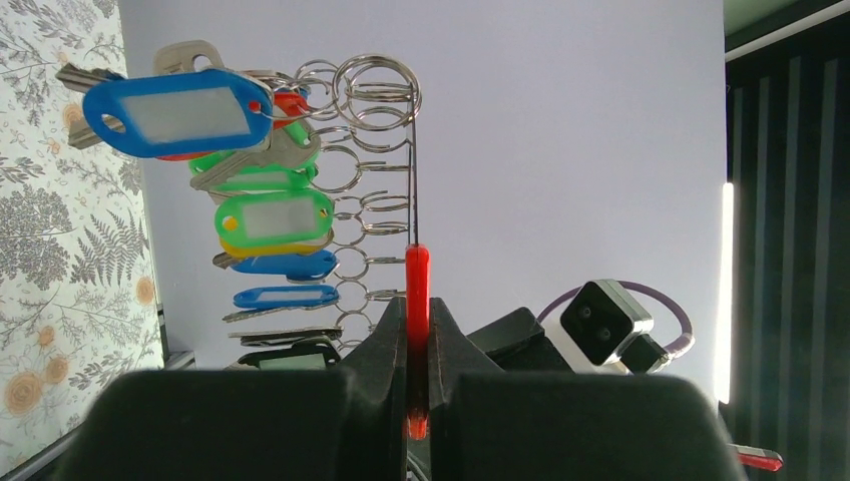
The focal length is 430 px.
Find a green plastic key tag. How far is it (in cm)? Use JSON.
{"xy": [276, 217], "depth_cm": 17.8}
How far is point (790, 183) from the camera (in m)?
1.812
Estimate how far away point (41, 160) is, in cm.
45.0
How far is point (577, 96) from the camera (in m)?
0.707
